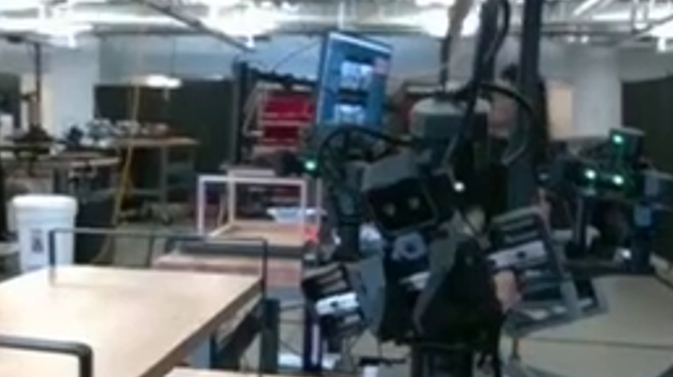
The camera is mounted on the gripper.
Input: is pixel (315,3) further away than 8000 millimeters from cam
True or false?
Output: false
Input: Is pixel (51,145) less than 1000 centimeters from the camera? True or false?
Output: true
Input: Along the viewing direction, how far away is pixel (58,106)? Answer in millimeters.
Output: 5421
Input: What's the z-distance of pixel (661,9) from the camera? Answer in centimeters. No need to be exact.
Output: 533
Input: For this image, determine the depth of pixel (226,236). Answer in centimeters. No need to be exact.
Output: 210
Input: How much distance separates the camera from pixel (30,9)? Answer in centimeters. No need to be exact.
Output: 529
